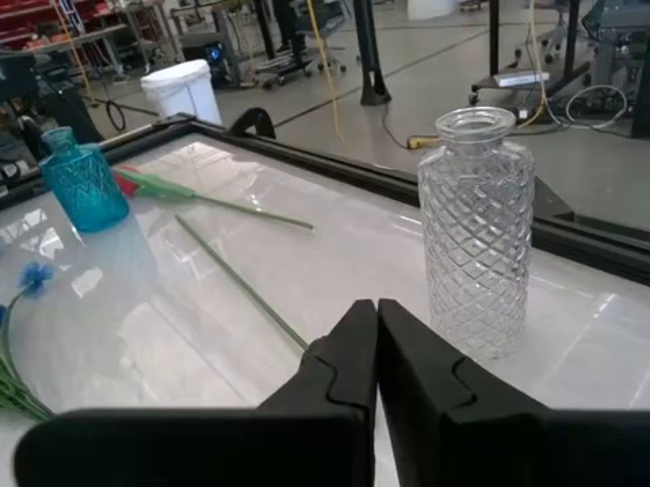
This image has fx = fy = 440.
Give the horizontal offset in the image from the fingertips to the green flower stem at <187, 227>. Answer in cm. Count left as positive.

+16.7

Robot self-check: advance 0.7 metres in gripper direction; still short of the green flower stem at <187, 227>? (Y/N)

N.

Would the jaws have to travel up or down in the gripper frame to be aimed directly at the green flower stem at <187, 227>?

down

